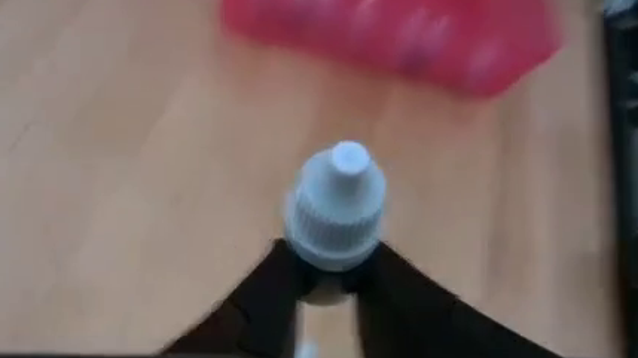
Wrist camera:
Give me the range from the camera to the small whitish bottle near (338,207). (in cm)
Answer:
~7.9 centimetres
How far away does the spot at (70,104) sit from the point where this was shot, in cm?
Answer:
~29.3 centimetres
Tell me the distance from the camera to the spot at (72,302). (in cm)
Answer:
~23.6 centimetres
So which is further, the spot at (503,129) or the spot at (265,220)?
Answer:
the spot at (503,129)
